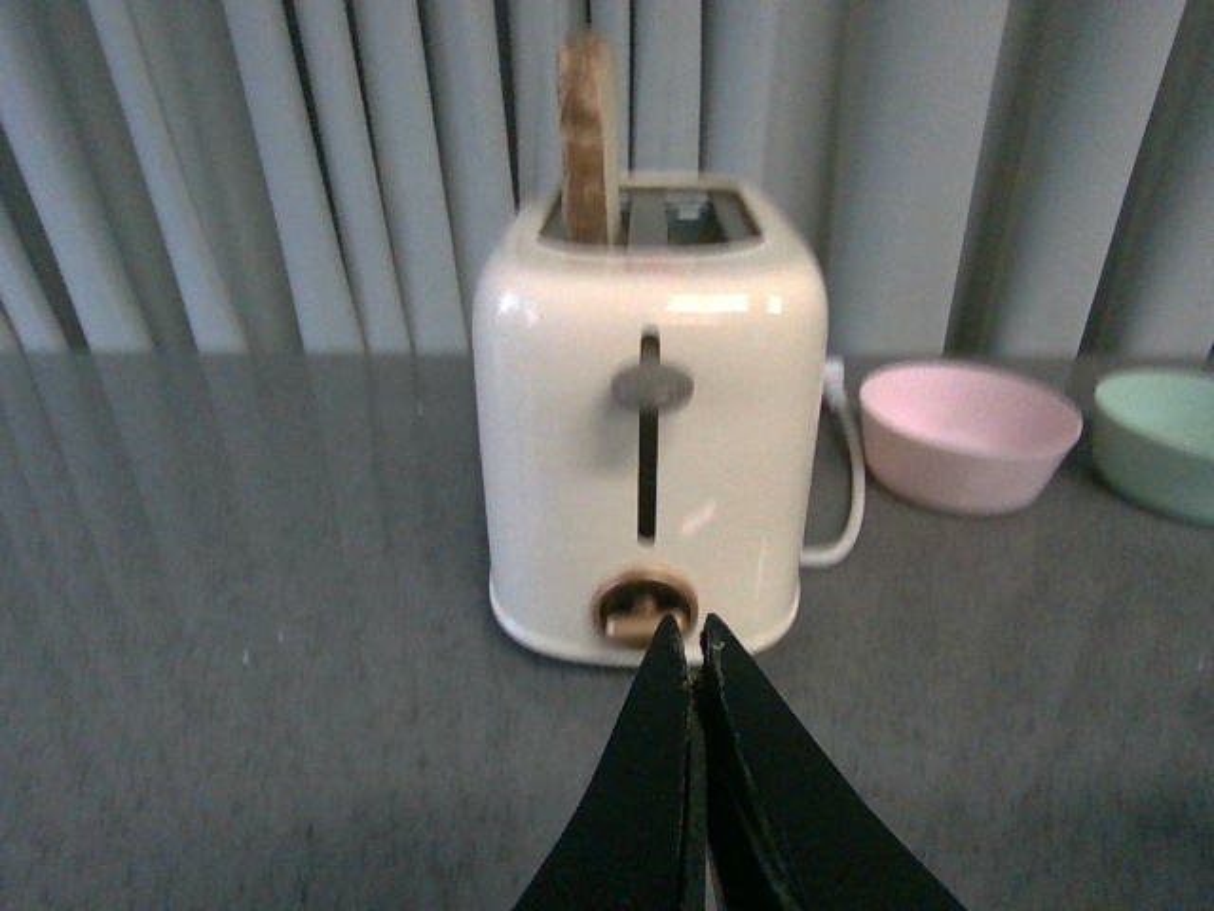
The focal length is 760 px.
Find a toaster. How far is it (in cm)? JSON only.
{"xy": [647, 365], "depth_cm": 21.9}
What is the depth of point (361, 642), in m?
0.325
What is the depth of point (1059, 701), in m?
0.292
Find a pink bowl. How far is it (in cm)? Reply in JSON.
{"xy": [979, 431], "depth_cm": 46.9}
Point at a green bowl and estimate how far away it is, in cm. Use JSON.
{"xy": [1165, 479], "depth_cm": 39.5}
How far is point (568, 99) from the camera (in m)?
0.283
